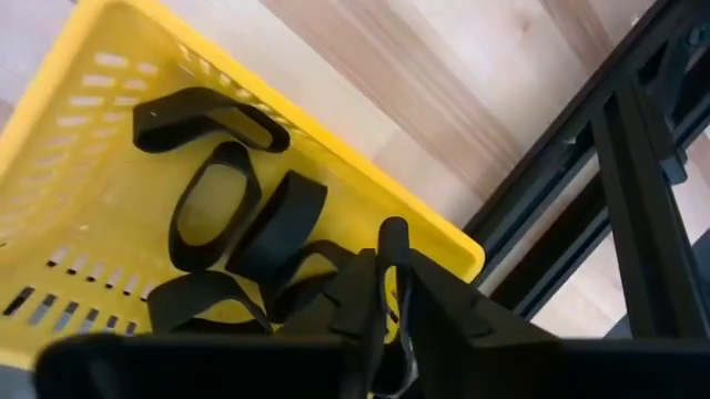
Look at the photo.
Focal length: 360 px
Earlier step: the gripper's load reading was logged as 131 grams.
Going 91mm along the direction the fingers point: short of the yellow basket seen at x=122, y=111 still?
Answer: no
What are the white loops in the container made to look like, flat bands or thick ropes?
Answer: Flat bands, but they're black, not white.
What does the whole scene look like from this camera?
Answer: A yellow plastic basket with slotted sides holds several black loops or bands. It rests on a surface with a light wood-grain pattern, next to a black metal-looking frame. The dark gripper reaches in from the bottom edge and appears to be holding another black loop.
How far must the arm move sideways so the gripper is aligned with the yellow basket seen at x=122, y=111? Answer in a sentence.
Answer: Measured left/right from the fingertips, the yellow basket seen at x=122, y=111 sits 96mm to the left.
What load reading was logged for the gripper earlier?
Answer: 131 grams
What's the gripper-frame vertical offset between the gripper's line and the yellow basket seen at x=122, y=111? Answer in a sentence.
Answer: Aligning the fingers with the yellow basket seen at x=122, y=111, as seen in the wrist camera, takes a vertical move of 41mm up.
